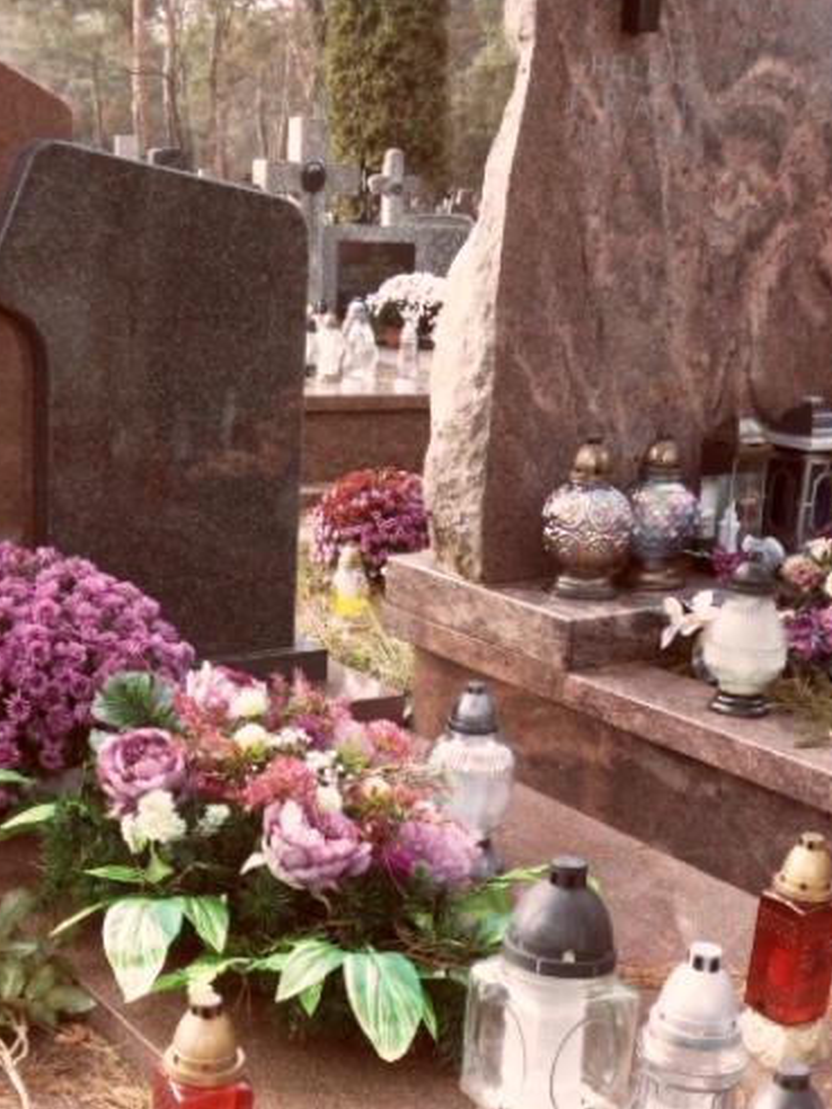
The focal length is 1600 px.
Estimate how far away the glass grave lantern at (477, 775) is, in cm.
220.1
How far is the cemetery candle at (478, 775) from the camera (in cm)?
220.1
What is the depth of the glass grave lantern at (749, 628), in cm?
264.8
